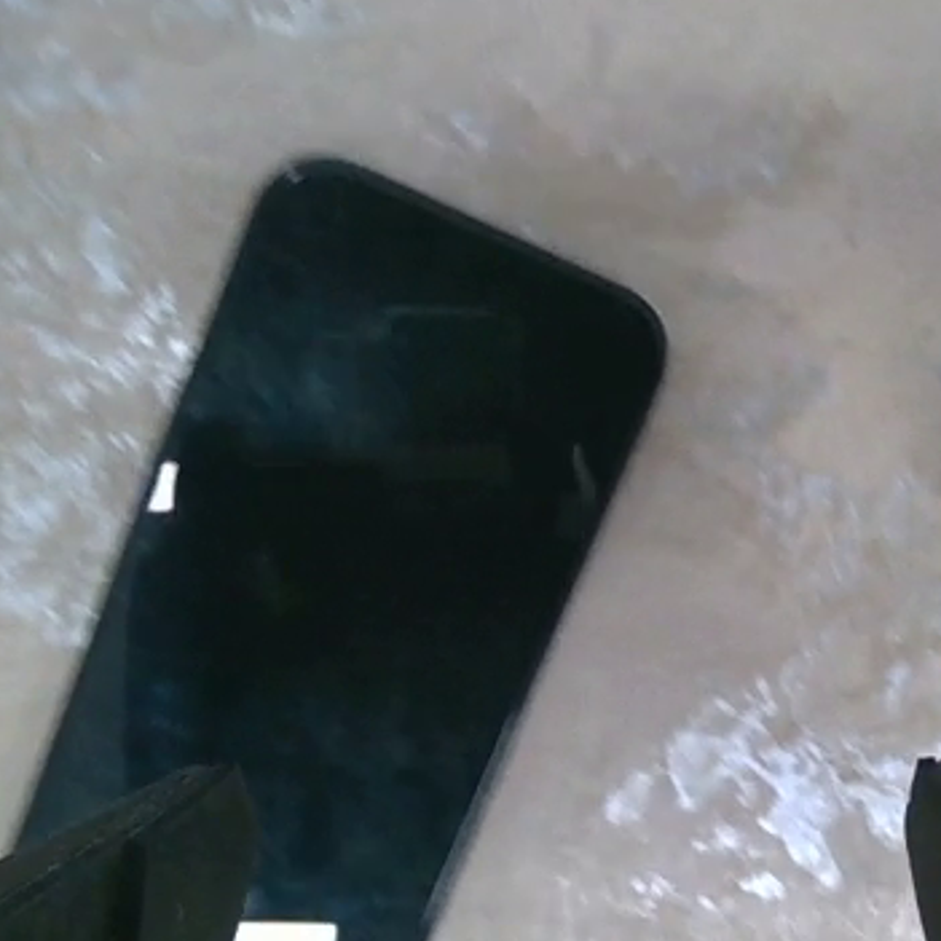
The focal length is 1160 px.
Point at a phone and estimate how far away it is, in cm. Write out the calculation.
Location: (416, 392)
Edges: (126, 535), (524, 700)
Size in the image = √((524 − 126)² + (700 − 535)²) = 431 px
Real size ≈ 7.2 cm
Distance from the camera = focal length × real size / size in the image = 1160 × 7.2 / 431 = 19.4 cm
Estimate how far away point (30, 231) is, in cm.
18.0
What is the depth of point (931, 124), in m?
0.199
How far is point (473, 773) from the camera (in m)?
0.207
